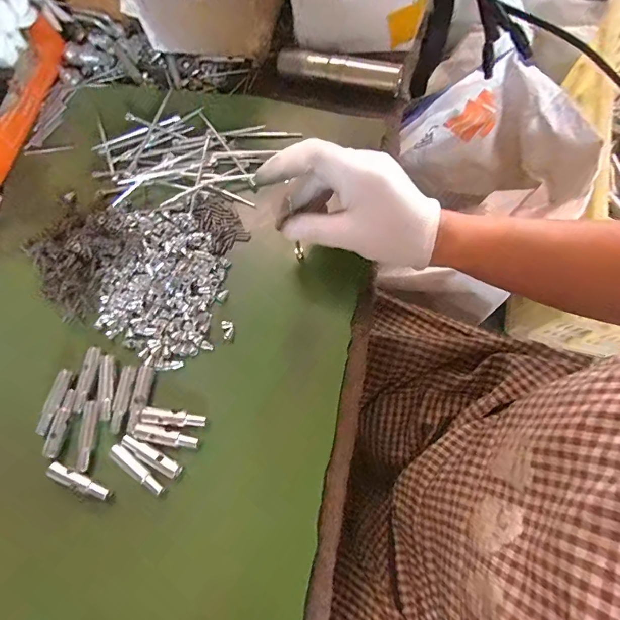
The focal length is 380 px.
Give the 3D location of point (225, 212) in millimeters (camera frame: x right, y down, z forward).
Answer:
(-77, -89, 350)

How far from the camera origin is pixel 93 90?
1.308 ft

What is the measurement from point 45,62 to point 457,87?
0.465m

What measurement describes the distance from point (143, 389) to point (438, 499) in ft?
0.879

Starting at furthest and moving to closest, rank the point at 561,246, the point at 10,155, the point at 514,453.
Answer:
1. the point at 10,155
2. the point at 561,246
3. the point at 514,453

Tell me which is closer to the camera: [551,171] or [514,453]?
[514,453]

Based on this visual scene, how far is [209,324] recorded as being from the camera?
12.66 inches

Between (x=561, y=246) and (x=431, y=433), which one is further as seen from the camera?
(x=431, y=433)

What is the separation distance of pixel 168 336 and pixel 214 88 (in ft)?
0.867

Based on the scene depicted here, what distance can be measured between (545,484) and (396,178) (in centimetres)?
21.7

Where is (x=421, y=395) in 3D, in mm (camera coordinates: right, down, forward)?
(120, 91, 412)

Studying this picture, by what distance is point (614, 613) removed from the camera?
164mm

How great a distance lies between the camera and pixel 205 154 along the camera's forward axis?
364 millimetres

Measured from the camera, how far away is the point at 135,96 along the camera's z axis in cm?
39.4

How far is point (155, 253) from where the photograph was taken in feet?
1.101

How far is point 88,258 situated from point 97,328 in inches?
2.48

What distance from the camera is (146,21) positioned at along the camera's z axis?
373mm

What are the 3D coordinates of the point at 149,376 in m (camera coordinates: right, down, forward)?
(-0.130, 0.054, 0.310)

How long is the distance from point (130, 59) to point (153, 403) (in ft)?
1.177

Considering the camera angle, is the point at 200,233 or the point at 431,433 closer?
the point at 200,233

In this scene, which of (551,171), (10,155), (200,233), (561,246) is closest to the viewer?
(561,246)

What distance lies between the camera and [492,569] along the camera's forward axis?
0.779 ft

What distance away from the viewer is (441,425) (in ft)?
1.335
